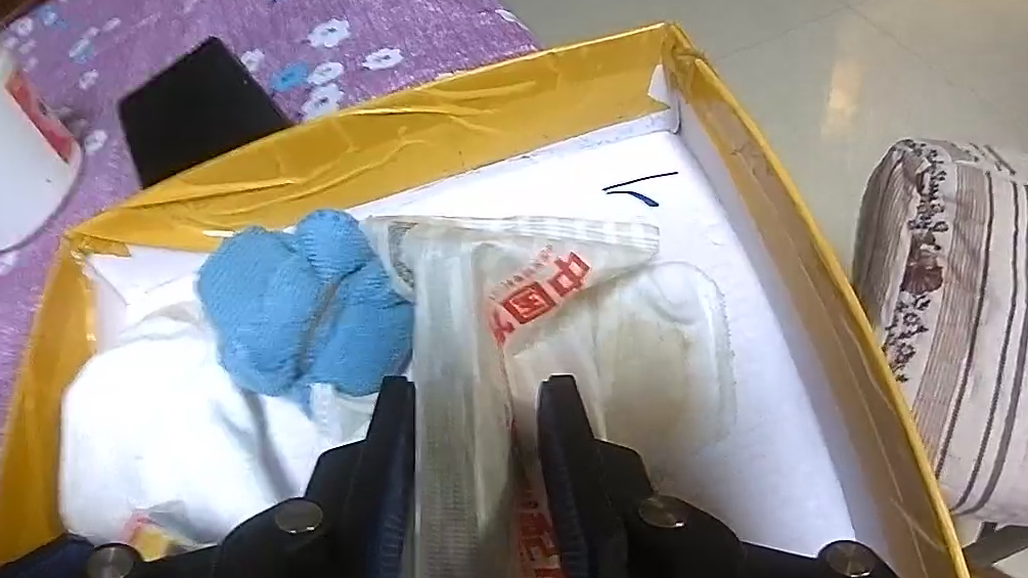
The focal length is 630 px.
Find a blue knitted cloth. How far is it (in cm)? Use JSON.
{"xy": [302, 314], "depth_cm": 15.2}
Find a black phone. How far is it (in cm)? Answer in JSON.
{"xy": [199, 120], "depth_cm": 29.6}
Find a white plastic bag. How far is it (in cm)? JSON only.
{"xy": [517, 309], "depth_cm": 12.8}
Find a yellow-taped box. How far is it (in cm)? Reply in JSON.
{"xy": [455, 125], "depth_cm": 19.7}
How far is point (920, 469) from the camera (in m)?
0.09
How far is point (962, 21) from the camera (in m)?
1.27
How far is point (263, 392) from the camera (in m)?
0.17
